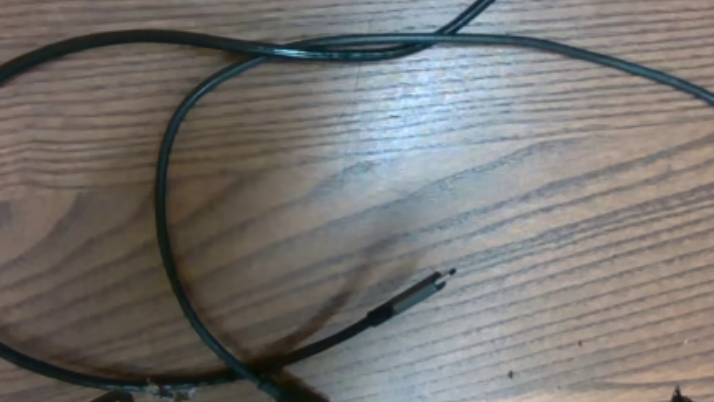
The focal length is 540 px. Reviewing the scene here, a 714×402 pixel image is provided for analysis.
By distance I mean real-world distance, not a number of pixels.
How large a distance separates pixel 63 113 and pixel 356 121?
0.117m

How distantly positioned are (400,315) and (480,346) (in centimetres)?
4.1

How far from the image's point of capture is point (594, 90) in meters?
0.235

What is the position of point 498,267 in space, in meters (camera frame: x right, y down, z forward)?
(0.065, 0.030, 0.242)

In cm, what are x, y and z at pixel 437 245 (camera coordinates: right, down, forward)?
(3.7, 2.0, 23.9)

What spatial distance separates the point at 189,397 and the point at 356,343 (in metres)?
0.078

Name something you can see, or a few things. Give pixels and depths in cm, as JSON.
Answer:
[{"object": "crossing", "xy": [390, 48], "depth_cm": 22.9}]

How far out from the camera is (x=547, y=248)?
0.242m

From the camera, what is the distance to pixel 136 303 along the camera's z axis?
23.7cm

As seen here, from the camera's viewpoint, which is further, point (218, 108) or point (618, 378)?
point (618, 378)

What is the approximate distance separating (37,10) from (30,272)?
0.104 m

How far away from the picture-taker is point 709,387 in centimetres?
25.3

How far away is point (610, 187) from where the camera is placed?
0.240 m

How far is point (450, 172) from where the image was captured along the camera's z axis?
9.30 inches

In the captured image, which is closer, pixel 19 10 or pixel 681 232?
pixel 19 10

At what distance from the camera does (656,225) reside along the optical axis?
0.243m

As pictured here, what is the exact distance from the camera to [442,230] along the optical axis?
239 millimetres
